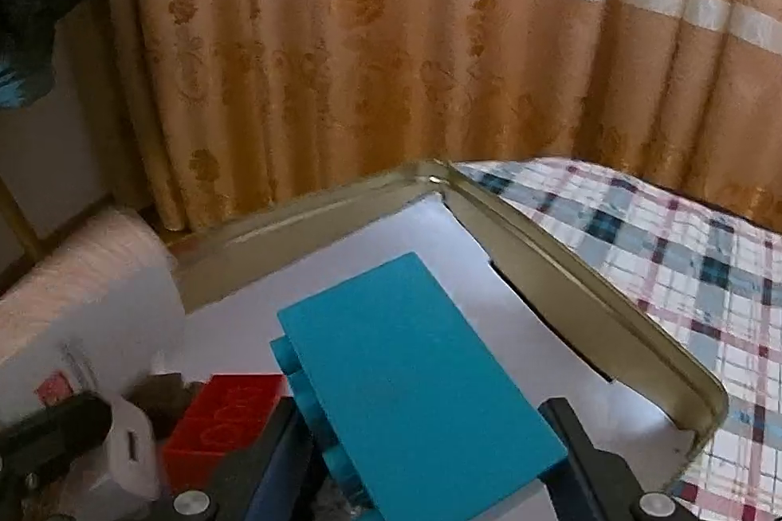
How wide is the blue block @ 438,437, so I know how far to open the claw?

The physical width of the blue block @ 438,437 comes out to 4.1 centimetres.

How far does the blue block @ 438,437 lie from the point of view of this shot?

Measured from the camera, the blue block @ 438,437 is 9.2 centimetres away.

